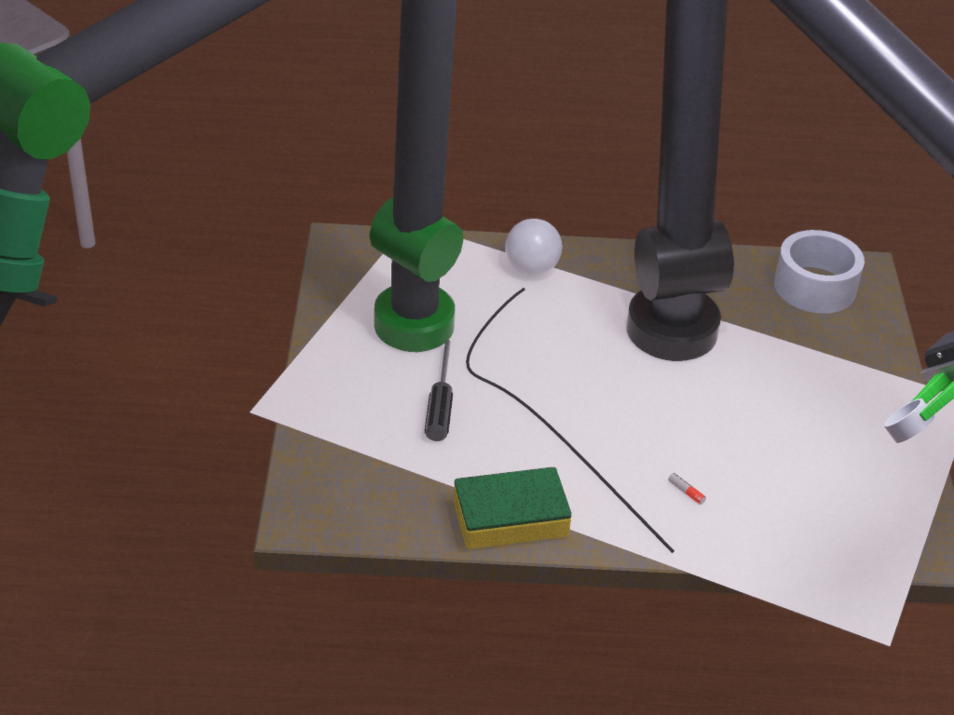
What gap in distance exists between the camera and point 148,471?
2.680 m

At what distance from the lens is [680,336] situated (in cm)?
179.1

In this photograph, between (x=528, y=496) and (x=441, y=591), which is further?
(x=441, y=591)

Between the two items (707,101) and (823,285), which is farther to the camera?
(823,285)

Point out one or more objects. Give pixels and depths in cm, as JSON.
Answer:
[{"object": "sponge", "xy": [511, 507], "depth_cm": 158.9}]

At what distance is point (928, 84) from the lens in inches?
56.77

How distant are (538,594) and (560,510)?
95.6 cm

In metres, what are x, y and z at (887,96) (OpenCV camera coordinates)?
(0.370, -0.236, 1.461)

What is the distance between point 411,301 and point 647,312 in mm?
267

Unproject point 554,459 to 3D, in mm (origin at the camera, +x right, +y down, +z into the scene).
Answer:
(81, 106, 1688)

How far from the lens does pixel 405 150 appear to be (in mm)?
1654

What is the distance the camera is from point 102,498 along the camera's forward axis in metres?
2.631

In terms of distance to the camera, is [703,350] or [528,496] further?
[703,350]

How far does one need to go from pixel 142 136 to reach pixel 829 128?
1483 millimetres

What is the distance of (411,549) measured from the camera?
5.205ft

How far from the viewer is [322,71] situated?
11.908 feet

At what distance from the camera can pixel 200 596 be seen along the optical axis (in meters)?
2.488

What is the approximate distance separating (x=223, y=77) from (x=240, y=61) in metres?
0.076
